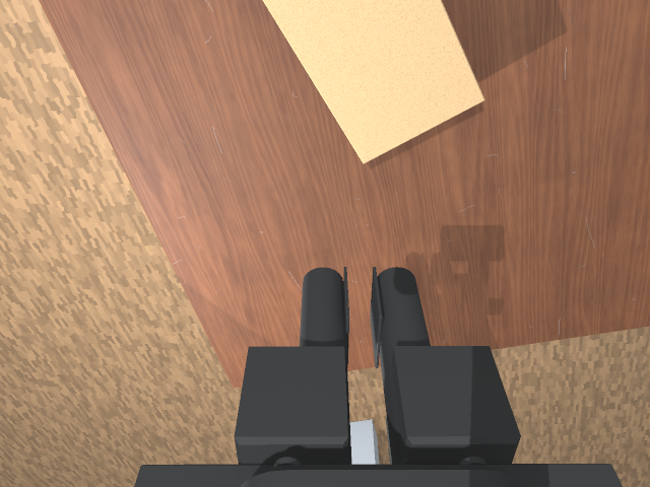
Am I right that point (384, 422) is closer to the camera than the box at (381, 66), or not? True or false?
False
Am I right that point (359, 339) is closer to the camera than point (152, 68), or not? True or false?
False
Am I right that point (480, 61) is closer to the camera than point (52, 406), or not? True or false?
True
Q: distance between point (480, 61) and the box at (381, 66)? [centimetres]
9.1 cm
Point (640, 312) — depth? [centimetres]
57.2 cm
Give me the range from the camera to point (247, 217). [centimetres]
50.8 cm
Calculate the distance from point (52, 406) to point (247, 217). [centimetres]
185.8 cm
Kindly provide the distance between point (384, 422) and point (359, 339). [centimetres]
153.0 cm
